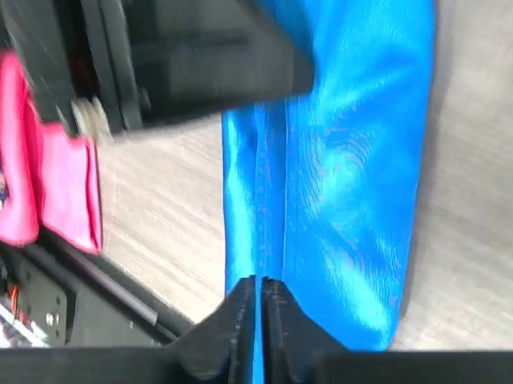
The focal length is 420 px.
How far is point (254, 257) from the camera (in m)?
0.21
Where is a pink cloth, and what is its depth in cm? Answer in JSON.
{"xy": [49, 169], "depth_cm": 29.8}
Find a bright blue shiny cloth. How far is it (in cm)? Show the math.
Location: (321, 165)
Edges: (224, 144), (419, 169)
Span in pixels = √((419 - 224)² + (169 - 144)²) = 197 px
True span ≈ 9.0 cm
Depth = focal length · true span / span in pixels = 420 · 9.0 / 197 = 19.2 cm
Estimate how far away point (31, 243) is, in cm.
35.8
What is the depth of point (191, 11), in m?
0.13
